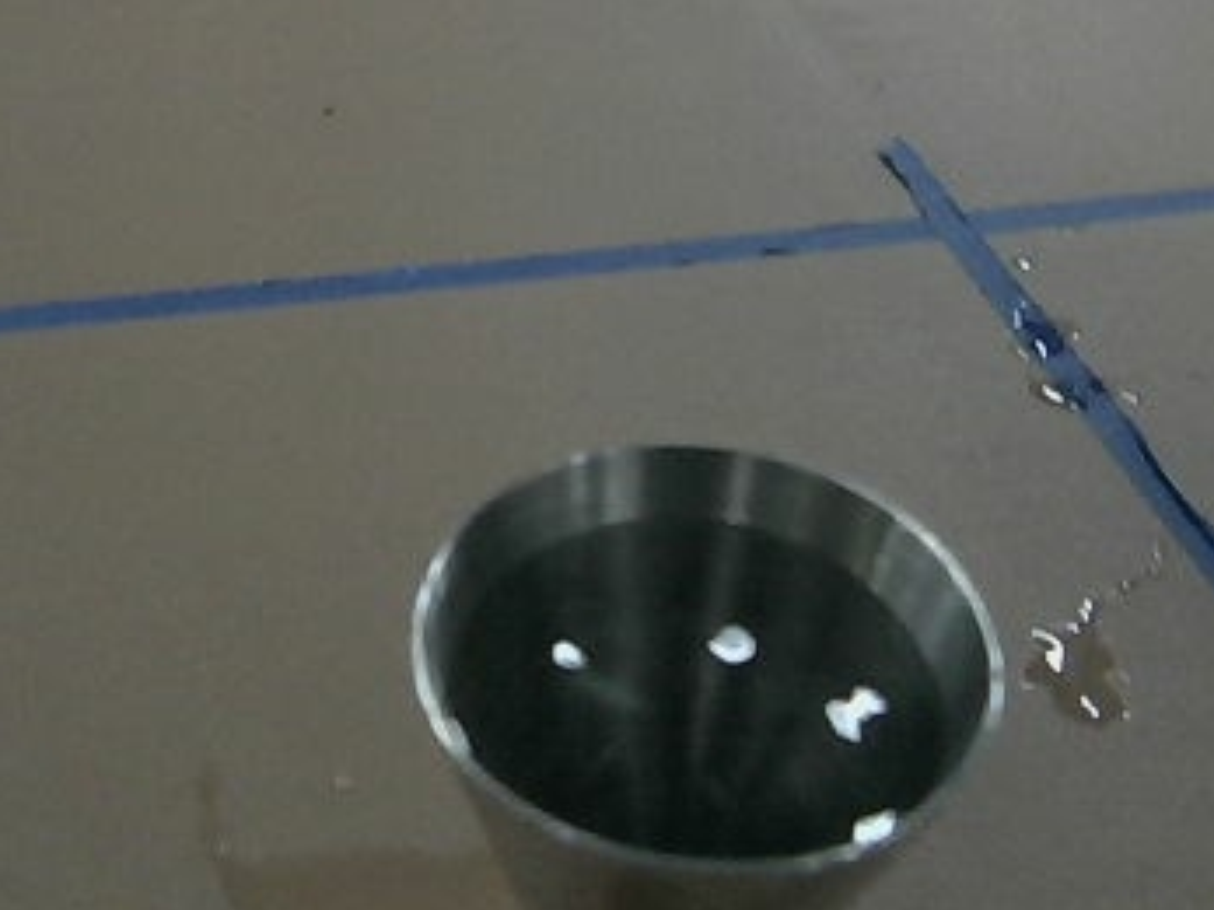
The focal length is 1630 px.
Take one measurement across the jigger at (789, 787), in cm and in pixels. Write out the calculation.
Physical span ≈ 3.9 cm
Edge pixels: (490, 841), (962, 757)
Apparent span = √((962 − 490)² + (841 − 757)²) = 479 px
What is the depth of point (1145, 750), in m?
0.27
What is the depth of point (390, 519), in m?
0.31
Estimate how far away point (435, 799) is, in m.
0.26
